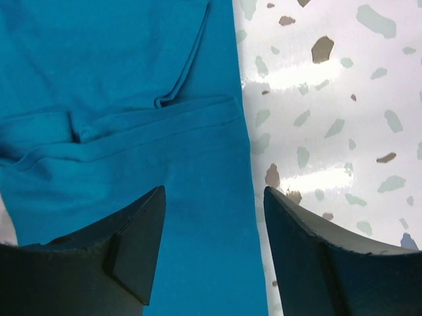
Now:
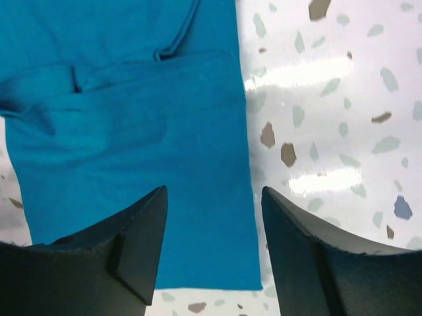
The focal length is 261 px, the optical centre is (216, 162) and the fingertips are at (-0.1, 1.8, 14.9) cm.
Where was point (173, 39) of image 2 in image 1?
[173, 85]
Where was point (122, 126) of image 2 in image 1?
[123, 173]
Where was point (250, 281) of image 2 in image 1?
out of view
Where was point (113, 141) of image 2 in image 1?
[114, 189]
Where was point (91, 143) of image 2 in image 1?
[91, 191]
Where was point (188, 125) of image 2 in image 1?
[191, 168]
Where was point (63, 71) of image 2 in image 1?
[59, 118]
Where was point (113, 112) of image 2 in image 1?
[113, 160]
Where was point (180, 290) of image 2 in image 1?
out of view
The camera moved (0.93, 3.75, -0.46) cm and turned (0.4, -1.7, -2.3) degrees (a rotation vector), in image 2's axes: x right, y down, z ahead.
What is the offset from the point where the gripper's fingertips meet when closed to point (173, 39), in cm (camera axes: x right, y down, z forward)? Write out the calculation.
Match in image 1: (173, 85)
Lens distortion: small
Without the rotation = (173, 85) rotated by (-0.4, 1.7, 2.3) degrees = (184, 86)
Disparity in y = 86 - 39 = 47 px
Pixels from centre = 86 - 162 = -76 px
Depth = (focal length * move down - pixels from centre * move ahead) / disparity = (261 * 3.75 - (-76) * (-0.46)) / 47 = (978.75 - 34.96) / 47 = 943.79 / 47 = 20.1 cm
Right of the camera = (x - centre x) * depth / focal length = (173 - 216) * 20.1 / 261 = -3.3 cm
Down from the camera = (y - centre y) * depth / focal length = (39 - 162) * 20.1 / 261 = -9.5 cm
Offset = (right, down, depth) - fingertips = (-3.3, -9.5, 20.1) - (-0.1, 1.8, 14.9) = (-3.2, -11.3, 5.2) cm
If I closed now, would that point be between the fingertips? no
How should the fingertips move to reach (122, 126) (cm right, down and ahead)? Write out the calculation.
Match in image 1: (123, 173)
Lens distortion: small
Without the rotation = (123, 173) rotated by (-0.4, 1.7, 2.3) degrees = (131, 171)
Disparity in y = 171 - 126 = 45 px
Pixels from centre = 171 - 162 = 9 px
Depth = (focal length * move down - pixels from centre * move ahead) / disparity = (261 * 3.75 - 9 * (-0.46)) / 45 = (978.75 - (-4.14)) / 45 = 982.89 / 45 = 21.8 cm
Right of the camera = (x - centre x) * depth / focal length = (122 - 216) * 21.8 / 261 = -7.9 cm
Down from the camera = (y - centre y) * depth / focal length = (126 - 162) * 21.8 / 261 = -3.0 cm
Offset = (right, down, depth) - fingertips = (-7.9, -3.0, 21.8) - (-0.1, 1.8, 14.9) = (-7.8, -4.8, 6.9) cm
If I closed now, would that point be between the fingertips? no
